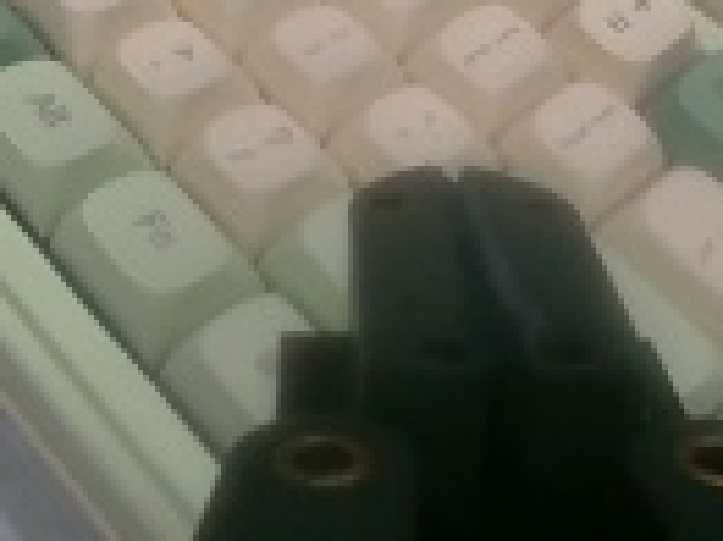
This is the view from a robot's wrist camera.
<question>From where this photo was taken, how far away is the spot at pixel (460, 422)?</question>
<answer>approximately 82 millimetres</answer>
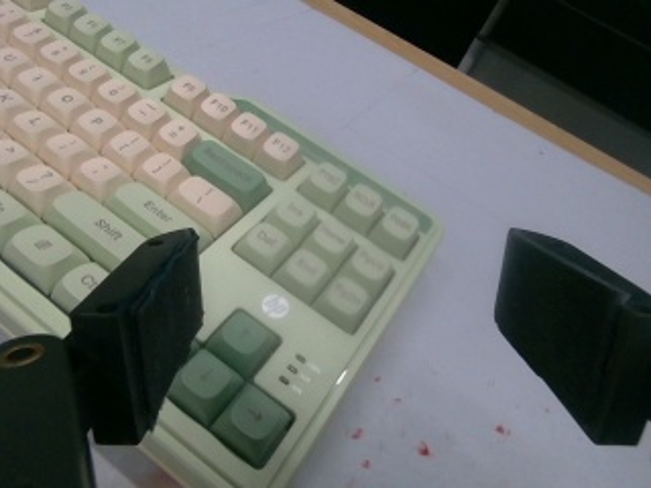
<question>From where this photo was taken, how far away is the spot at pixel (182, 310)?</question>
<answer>approximately 88 millimetres</answer>
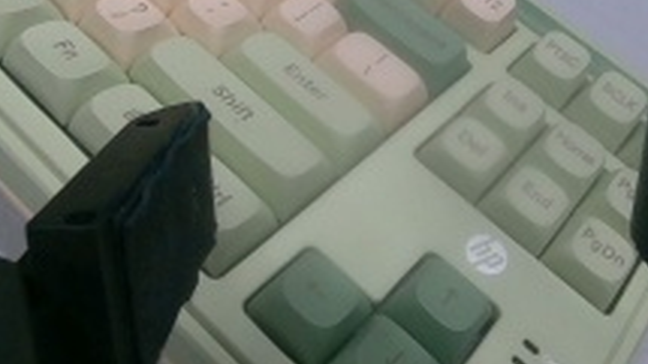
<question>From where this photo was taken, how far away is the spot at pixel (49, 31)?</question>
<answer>approximately 147 millimetres</answer>
